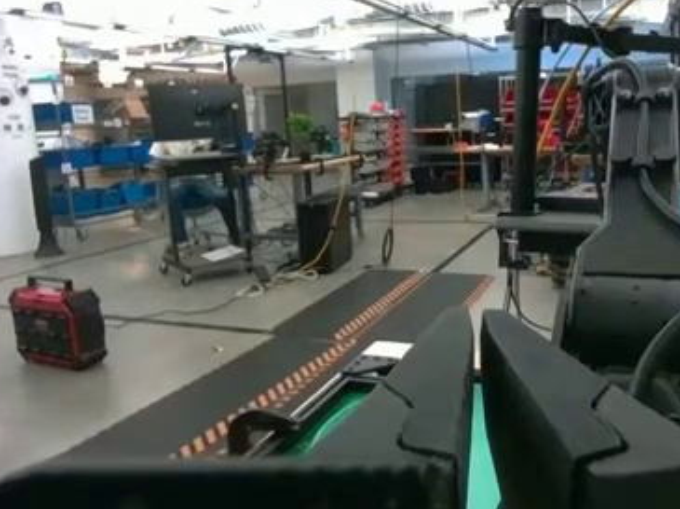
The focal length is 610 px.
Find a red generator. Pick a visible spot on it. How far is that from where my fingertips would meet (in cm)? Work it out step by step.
Where the fingertips would meet: at (478, 333), depth ≈ 11.0 cm
Red generator: at (56, 319), depth ≈ 305.2 cm
Ahead = object depth - fingertip depth = 305.2 - 11.0 = 294.2 cm
Right of the fingertips ≈ -187.7 cm
Down from the fingertips ≈ 44.9 cm
Straight-line distance = √(ahead² + right² + down²) = √(294.2² + (-187.7)² + 44.9²) = 351.9 cm
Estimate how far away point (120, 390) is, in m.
2.76
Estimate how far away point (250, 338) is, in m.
3.29
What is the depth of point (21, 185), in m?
5.14
